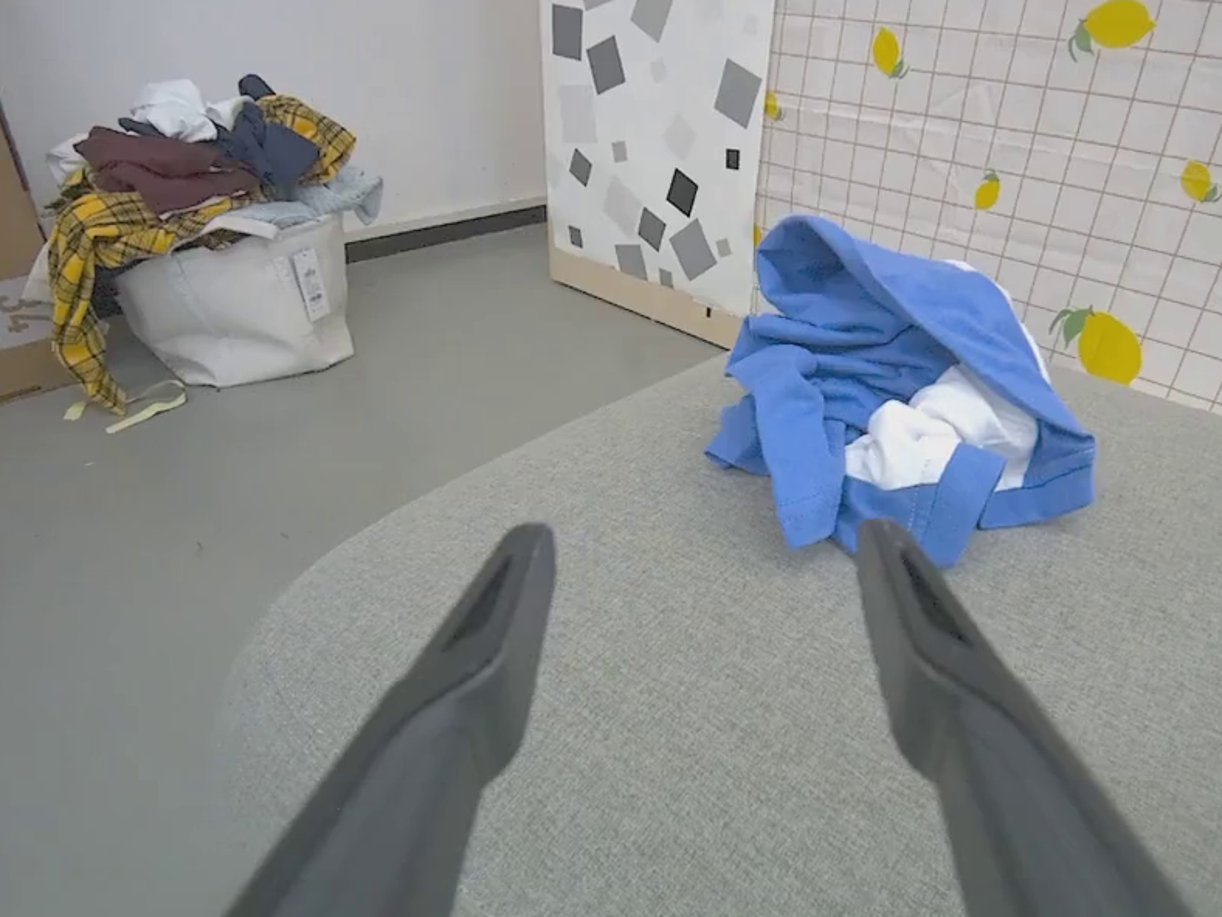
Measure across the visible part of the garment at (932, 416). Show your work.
Physical span ≈ 17.0 cm
Edges: (729, 361), (1092, 460)
Apparent span = sqrt((1092 - 729)^2 + (460 - 361)^2) = 376 px
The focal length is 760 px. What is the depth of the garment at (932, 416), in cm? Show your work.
Depth = focal length * physical span / apparent span = 760 * 17.0 / 376 = 34.4 cm
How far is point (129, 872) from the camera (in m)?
0.615
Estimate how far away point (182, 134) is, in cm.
104.6
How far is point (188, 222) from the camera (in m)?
1.076
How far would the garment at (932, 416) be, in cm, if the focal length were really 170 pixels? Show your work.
Depth = focal length * physical span / apparent span = 170 * 17.0 / 376 = 7.7 cm
